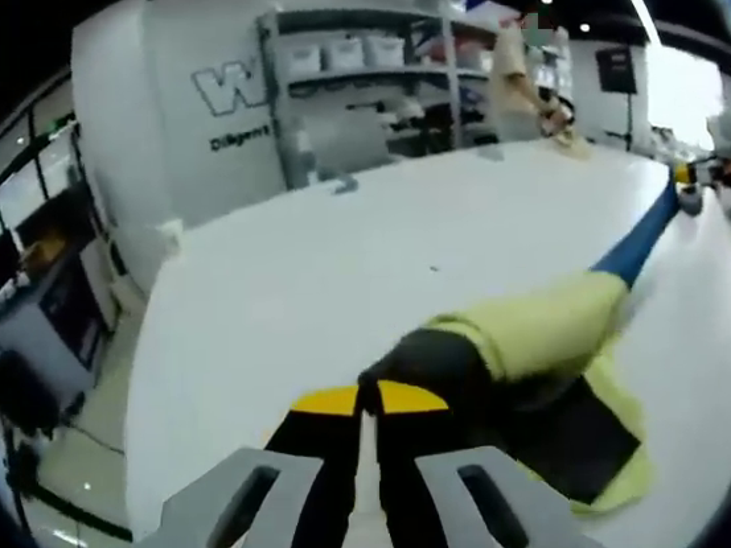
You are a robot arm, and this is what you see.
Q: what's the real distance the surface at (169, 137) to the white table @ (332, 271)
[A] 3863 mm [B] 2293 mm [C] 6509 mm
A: [B]
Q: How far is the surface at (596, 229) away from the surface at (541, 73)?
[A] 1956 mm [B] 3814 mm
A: [B]
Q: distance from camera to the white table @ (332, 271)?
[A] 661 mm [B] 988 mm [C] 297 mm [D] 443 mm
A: [D]
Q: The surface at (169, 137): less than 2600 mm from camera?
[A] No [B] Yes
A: [B]
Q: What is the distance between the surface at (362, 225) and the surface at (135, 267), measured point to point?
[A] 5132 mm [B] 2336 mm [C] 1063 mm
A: [B]
